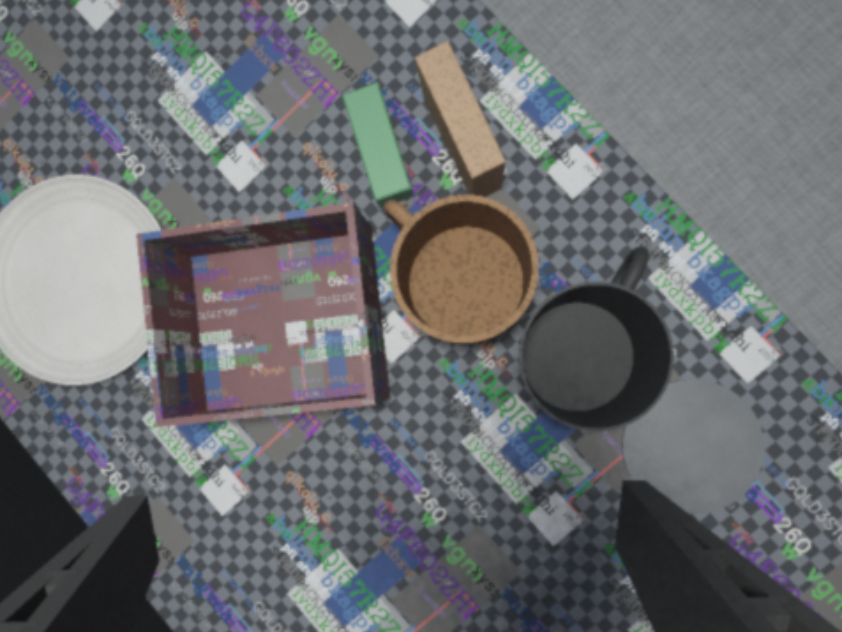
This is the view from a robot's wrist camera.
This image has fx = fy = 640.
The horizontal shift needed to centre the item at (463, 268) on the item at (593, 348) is 0.099 meters.
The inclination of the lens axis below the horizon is 84°.
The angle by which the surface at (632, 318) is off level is 86°.
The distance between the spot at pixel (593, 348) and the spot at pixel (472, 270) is 0.107 meters.
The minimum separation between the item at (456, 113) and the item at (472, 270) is 0.014 meters.
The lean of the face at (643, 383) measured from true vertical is 4°.
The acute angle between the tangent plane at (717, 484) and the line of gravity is 90°.
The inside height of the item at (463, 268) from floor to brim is 0.079 meters.
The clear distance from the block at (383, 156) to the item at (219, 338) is 0.015 meters.
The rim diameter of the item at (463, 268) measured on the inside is 0.086 meters.
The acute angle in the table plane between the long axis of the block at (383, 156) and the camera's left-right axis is 72°.
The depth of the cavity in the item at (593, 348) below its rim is 0.075 meters.
